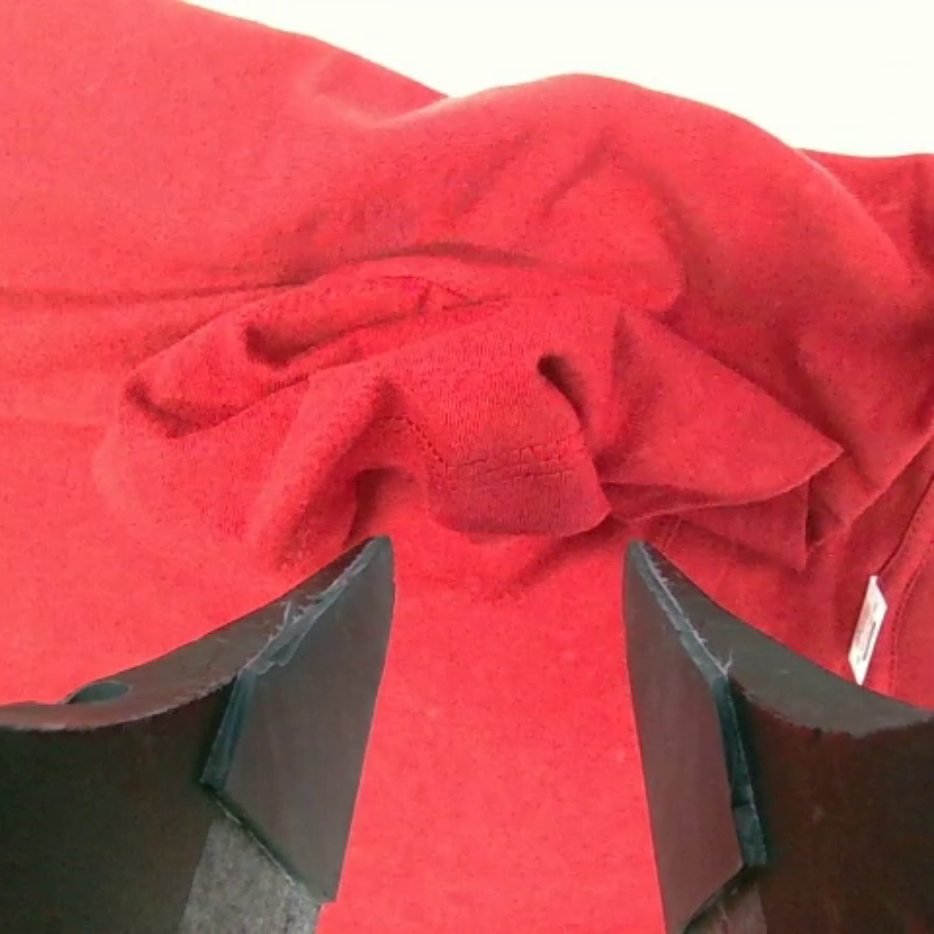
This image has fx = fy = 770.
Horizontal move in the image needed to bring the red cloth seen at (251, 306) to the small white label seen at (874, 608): right.
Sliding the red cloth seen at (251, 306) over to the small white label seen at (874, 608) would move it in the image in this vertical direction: down.
